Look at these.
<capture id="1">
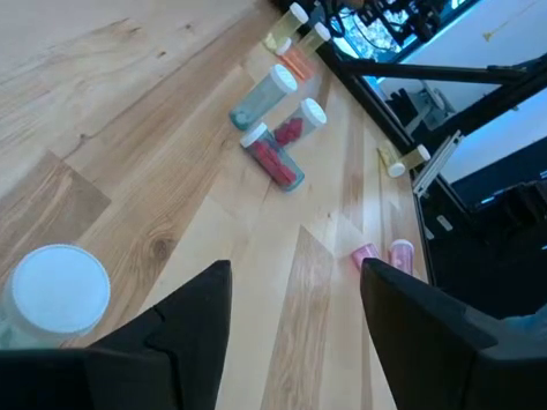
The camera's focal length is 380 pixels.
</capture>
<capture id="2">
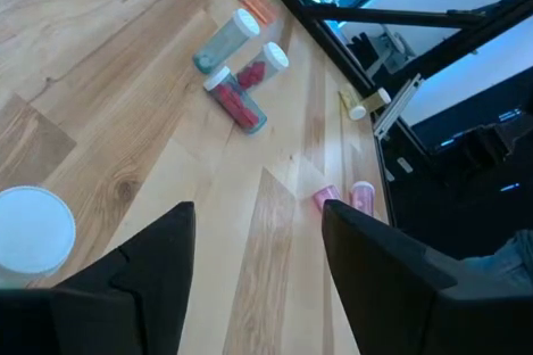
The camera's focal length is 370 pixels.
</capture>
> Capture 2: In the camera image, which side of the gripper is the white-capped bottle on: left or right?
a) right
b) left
b)
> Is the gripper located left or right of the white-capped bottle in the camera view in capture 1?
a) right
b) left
a)
